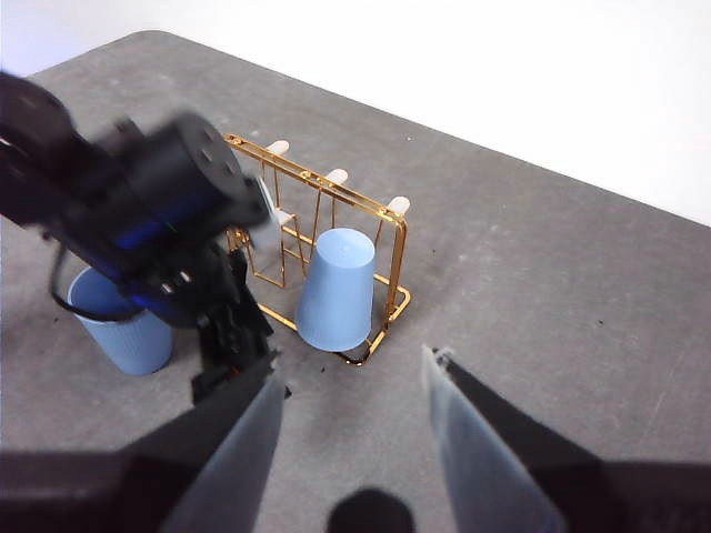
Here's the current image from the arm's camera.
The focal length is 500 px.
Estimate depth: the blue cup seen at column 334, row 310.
Approximately 47.6 cm
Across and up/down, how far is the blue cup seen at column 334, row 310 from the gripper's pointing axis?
2.7 cm left, then 14.0 cm down
